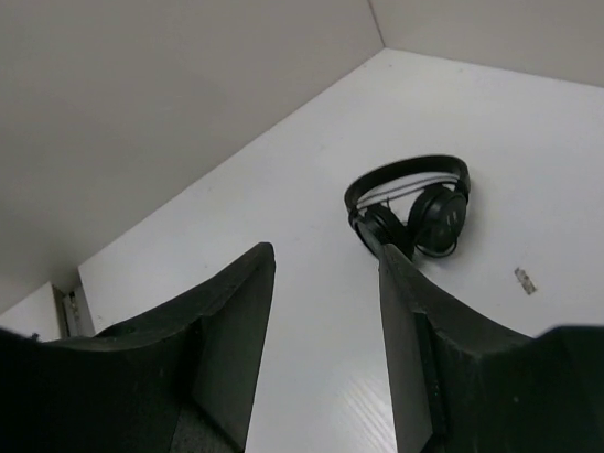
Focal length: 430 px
Is the small black on-ear headphone at pixel (438,212) on the gripper's right or left side? Tell me briefly.

Right, no doubt.

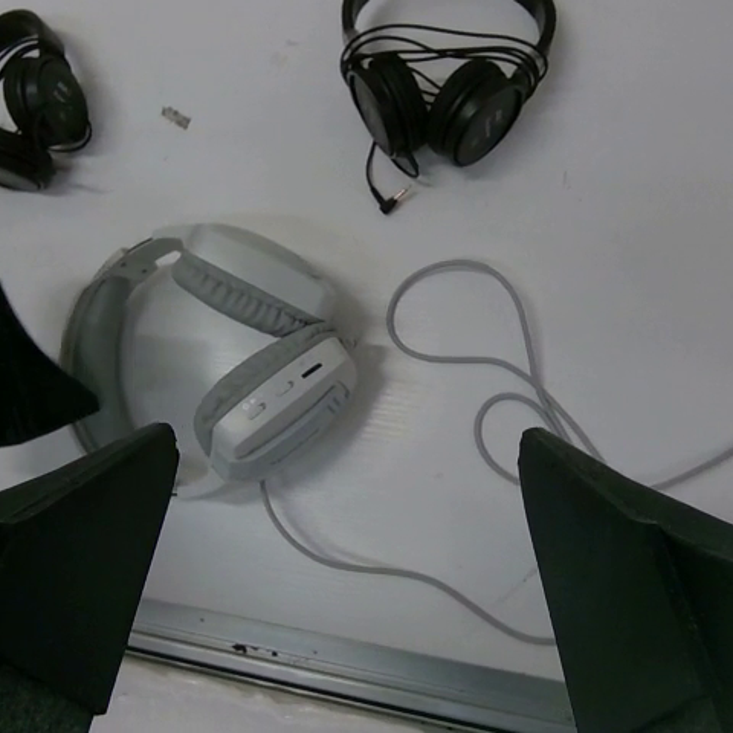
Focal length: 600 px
Is the headphones at pixel (284,396) on the gripper's right or left side? Tell me briefly.

Left, no doubt.

